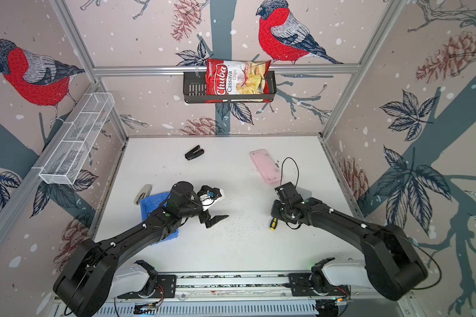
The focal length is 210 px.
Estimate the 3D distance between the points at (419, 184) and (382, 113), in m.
0.295
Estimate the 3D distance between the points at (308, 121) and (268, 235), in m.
0.703
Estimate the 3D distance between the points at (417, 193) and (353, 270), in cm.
40.4
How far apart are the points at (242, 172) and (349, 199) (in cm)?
53.3
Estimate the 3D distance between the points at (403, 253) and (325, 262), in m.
0.269
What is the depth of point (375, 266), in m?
0.433
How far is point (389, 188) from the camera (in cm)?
81.3
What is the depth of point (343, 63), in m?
0.951
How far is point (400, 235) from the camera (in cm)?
44.6
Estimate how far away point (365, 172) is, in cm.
94.9
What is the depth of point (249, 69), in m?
0.862
